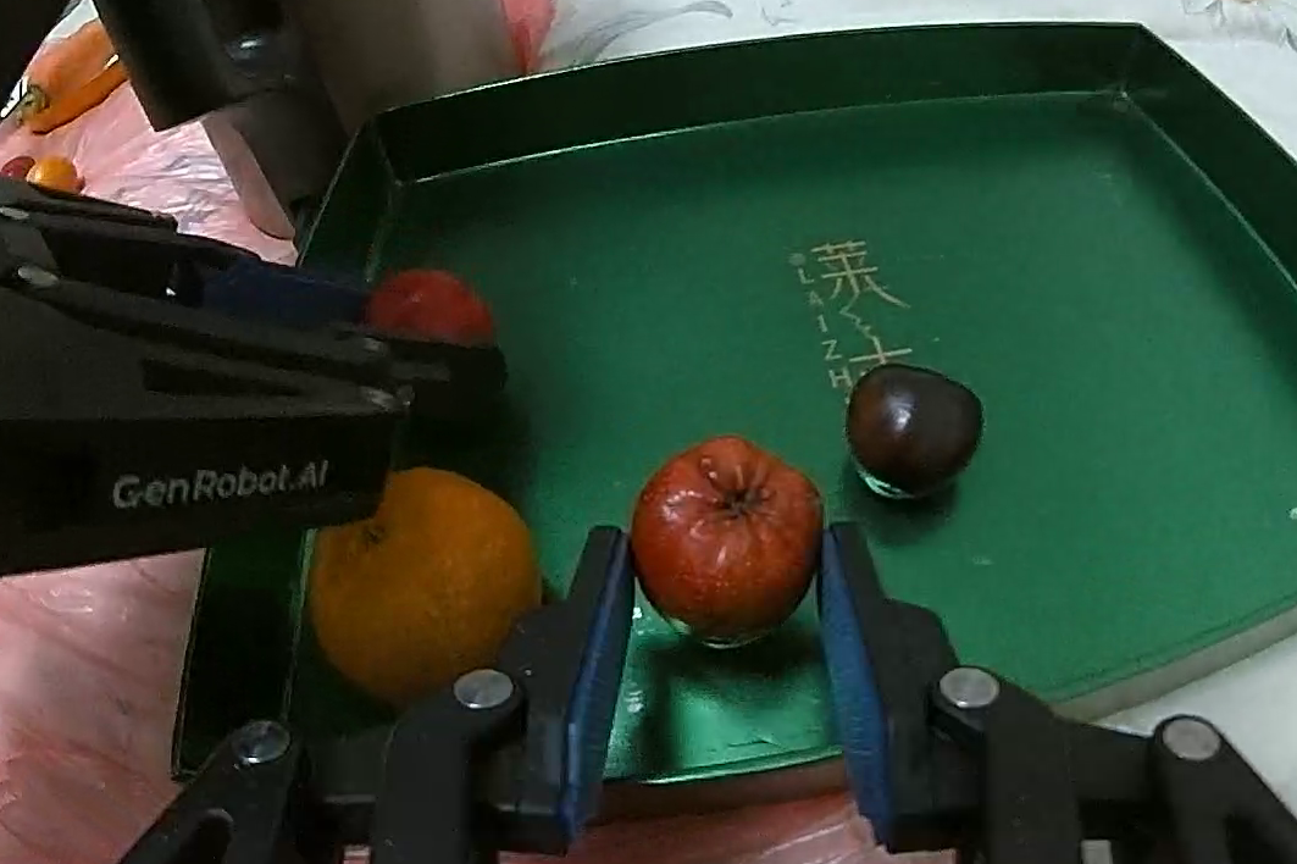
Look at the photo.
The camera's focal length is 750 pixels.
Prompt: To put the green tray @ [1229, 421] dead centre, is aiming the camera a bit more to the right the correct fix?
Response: yes

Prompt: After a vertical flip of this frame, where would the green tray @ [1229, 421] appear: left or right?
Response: right

